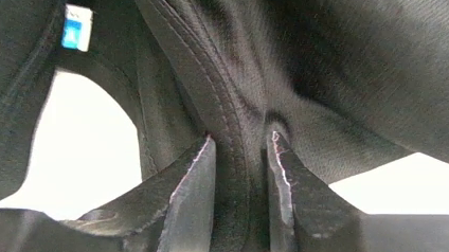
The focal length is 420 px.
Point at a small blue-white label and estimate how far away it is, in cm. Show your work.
Location: (77, 27)
Endpoints: (75, 49), (79, 6)
Span in the image = sqrt((79 - 75)^2 + (49 - 6)^2) = 43 px
Real span ≈ 1.8 cm
Depth = focal length * real span / span in the image = 420 * 1.8 / 43 = 17.6 cm
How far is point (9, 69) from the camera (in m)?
0.140
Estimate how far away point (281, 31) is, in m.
0.153
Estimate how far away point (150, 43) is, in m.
0.157
